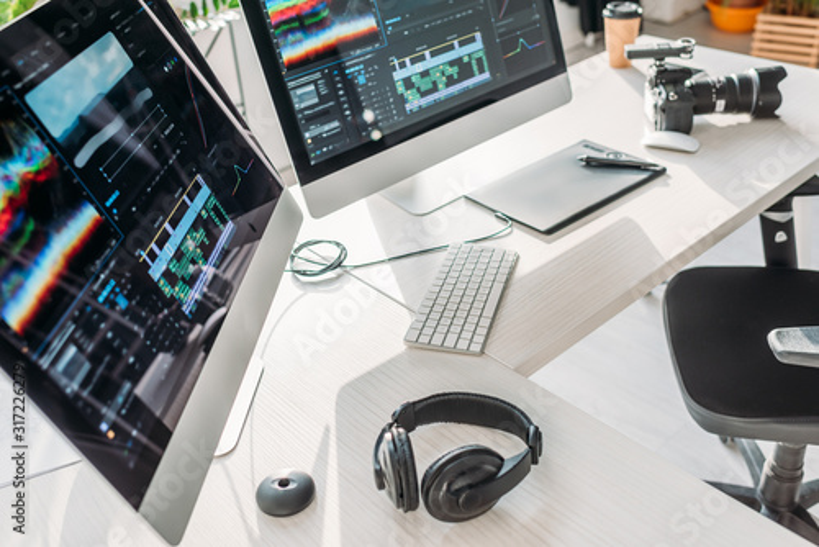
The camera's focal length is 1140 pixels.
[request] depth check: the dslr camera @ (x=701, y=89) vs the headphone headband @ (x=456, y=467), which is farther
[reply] the dslr camera
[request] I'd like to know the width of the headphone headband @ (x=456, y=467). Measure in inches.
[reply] 6.3 inches
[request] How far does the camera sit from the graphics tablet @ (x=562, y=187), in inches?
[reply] 80.0 inches
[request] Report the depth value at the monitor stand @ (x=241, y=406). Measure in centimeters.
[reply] 164.9 centimeters
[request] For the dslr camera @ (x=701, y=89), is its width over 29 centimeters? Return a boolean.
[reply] false
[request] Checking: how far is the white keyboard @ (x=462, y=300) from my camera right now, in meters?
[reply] 1.774 meters
